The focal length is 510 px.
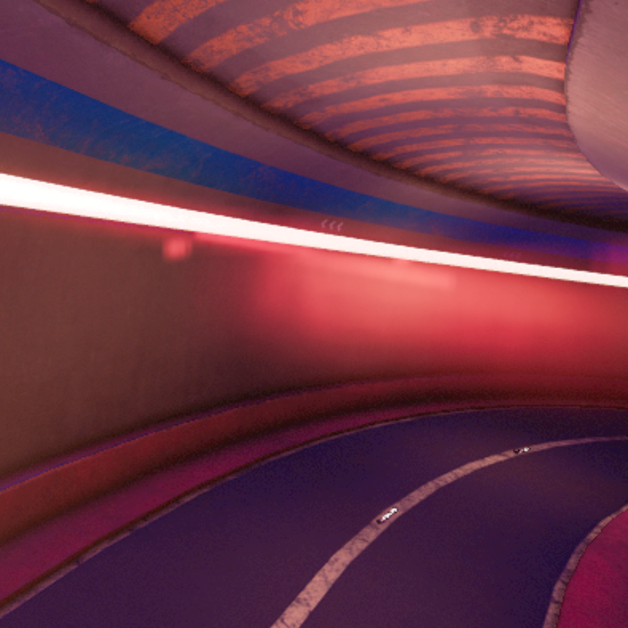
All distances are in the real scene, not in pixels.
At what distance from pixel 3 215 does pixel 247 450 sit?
38.6 feet

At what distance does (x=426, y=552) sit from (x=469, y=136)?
12.6 m

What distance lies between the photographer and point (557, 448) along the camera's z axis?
24.6 metres

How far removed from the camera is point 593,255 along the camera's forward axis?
33.5m

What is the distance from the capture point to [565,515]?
706 inches

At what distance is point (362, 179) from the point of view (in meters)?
20.3

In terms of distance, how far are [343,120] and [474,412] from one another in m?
19.1

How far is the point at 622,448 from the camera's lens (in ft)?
84.9

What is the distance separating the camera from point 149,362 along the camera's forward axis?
54.1 feet

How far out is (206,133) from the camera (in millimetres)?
13753

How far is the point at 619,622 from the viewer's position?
12640 millimetres

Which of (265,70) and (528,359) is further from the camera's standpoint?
(528,359)

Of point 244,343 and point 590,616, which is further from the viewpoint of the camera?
point 244,343

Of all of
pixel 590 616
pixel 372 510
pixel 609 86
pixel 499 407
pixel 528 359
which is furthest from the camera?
pixel 528 359

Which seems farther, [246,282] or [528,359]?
[528,359]

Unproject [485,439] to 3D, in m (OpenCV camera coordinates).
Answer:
(7.89, 5.59, 24.57)

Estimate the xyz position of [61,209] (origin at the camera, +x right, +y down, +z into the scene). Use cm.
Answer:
(-662, -278, 1300)

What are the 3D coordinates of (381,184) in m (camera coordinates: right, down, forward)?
(2.87, -5.61, 21.21)

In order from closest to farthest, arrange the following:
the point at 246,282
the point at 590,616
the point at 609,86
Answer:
the point at 609,86
the point at 590,616
the point at 246,282

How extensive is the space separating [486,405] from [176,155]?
23.0 metres

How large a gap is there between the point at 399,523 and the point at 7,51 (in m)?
15.3

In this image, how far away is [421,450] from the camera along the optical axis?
22.1m

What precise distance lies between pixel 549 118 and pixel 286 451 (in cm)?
1440
